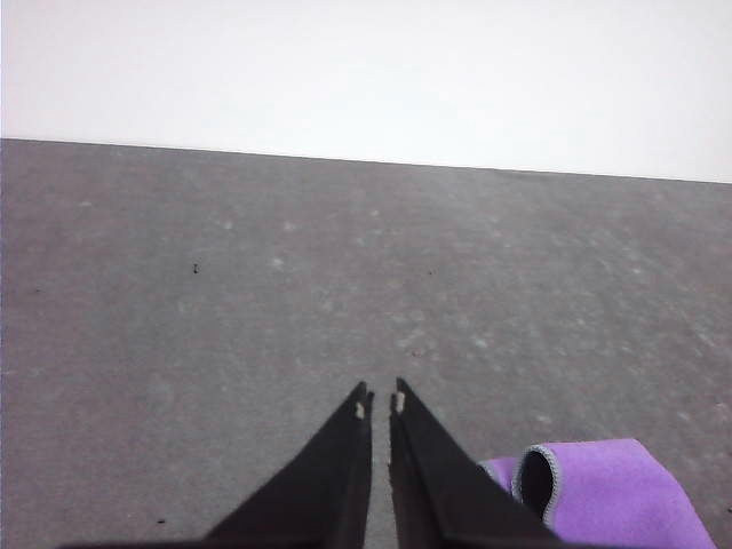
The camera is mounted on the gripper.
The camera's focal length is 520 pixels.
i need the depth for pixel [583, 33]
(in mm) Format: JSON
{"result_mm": 742}

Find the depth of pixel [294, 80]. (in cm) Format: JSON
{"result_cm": 69.0}

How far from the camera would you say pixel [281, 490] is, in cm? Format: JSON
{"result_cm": 7.9}

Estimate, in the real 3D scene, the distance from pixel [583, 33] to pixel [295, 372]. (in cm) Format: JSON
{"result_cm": 64.2}

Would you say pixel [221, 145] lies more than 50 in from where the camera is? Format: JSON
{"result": false}

